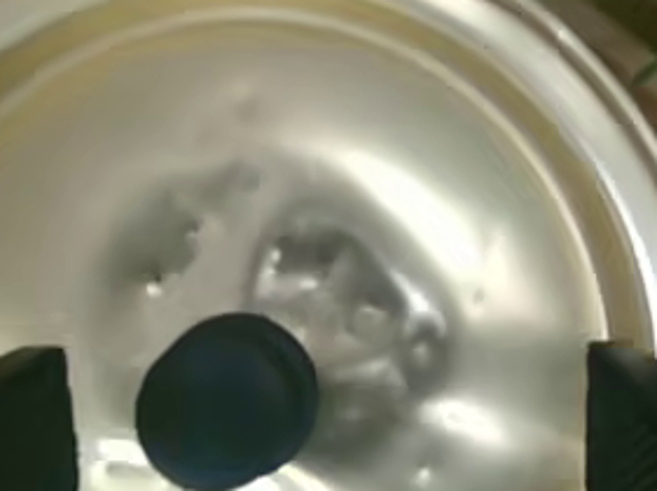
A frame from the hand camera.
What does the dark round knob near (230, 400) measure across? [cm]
2.8 centimetres
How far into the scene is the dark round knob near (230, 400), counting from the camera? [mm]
131 millimetres
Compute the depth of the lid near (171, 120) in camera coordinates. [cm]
16.3 centimetres
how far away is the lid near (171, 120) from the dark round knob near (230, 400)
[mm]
55 millimetres
